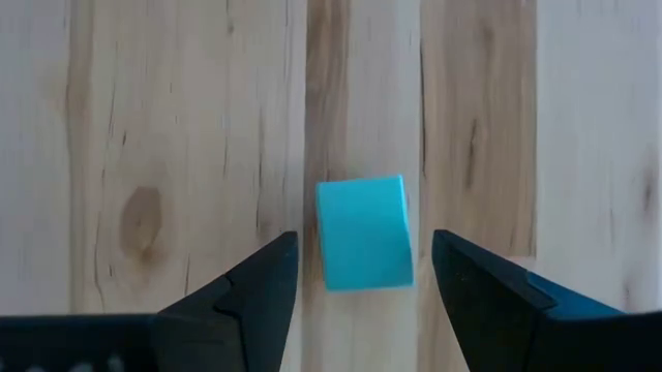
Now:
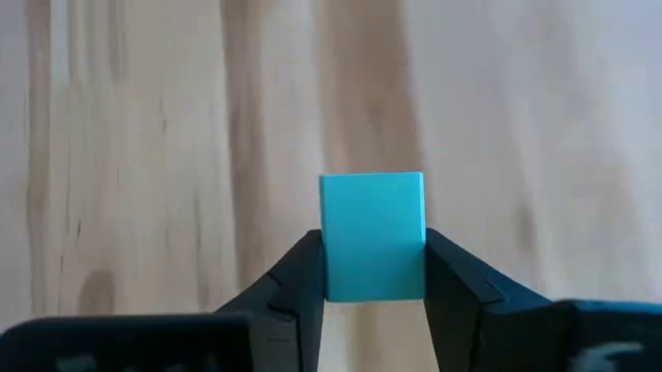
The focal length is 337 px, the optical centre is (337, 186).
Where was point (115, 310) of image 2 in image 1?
[159, 236]
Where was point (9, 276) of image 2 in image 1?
[46, 184]
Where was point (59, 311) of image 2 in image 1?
[99, 229]
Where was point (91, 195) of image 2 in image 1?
[139, 102]
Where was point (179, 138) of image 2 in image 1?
[246, 45]
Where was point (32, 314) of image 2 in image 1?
[70, 229]
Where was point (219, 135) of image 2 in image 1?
[295, 46]
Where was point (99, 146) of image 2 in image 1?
[151, 44]
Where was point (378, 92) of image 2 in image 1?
[492, 12]
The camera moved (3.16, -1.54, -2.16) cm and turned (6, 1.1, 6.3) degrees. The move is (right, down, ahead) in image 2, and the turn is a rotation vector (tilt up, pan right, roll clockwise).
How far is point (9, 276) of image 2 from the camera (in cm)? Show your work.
In image 1: (46, 184)
Lens distortion: small
Without the rotation = (46, 184) rotated by (-6, -1.1, -6.3) degrees = (35, 253)
Disparity in x = 35 - 9 = 26 px
Pixels from centre = 35 - 337 = -302 px
Depth = (focal length * move right - pixels from centre * move ahead) / disparity = (337 * 3.16 - (-302) * (-2.16)) / 26 = (1064.92 - 652.32) / 26 = 412.6 / 26 = 15.9 cm
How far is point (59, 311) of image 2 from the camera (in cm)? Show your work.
In image 1: (99, 229)
Lens distortion: small
Without the rotation = (99, 229) rotated by (-6, -1.1, -6.3) degrees = (92, 294)
Disparity in x = 92 - 59 = 33 px
Pixels from centre = 92 - 337 = -245 px
Depth = (focal length * move right - pixels from centre * move ahead) / disparity = (337 * 3.16 - (-245) * (-2.16)) / 33 = (1064.92 - 529.2) / 33 = 535.72 / 33 = 16.2 cm
